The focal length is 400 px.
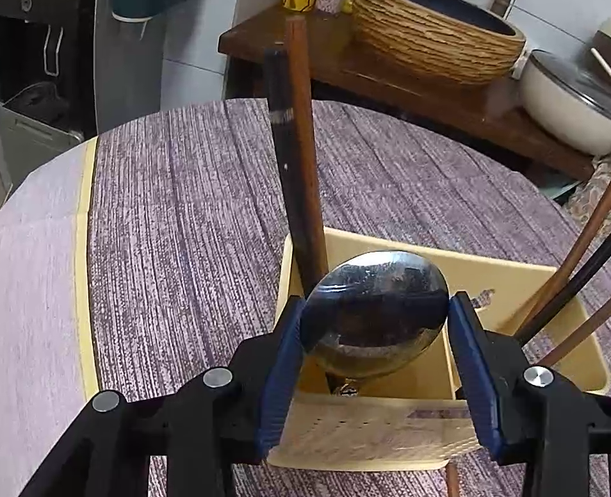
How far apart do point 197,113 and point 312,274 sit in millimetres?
372

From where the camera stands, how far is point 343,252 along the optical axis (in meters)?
0.162

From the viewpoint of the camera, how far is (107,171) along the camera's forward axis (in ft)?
1.185

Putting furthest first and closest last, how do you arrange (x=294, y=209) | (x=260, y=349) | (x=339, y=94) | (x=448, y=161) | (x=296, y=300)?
(x=339, y=94), (x=448, y=161), (x=294, y=209), (x=296, y=300), (x=260, y=349)

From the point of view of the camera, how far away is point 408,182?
0.449 metres

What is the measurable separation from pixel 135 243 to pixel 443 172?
0.376 metres

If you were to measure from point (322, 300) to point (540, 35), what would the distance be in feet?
3.726

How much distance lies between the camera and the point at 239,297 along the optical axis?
30.6 cm

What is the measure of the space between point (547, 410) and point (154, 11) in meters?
0.688

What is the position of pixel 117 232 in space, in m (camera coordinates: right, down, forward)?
(-0.165, -0.009, 0.316)

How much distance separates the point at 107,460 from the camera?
0.060m

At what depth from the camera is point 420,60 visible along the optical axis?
633 millimetres

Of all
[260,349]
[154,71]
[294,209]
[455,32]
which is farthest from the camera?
[154,71]

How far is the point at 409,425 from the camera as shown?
5.34 inches

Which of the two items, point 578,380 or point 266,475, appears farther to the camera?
point 266,475

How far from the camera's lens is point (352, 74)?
2.092 ft

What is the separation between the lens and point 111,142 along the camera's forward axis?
1.268ft

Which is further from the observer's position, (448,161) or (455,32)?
(455,32)

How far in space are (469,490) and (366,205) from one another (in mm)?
291

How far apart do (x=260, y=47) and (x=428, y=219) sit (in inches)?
18.51

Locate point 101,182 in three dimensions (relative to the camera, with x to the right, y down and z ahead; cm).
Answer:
(-20.5, -5.8, 34.9)

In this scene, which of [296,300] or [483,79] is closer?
[296,300]

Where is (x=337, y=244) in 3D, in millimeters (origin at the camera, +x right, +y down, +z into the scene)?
(13, -2, 160)
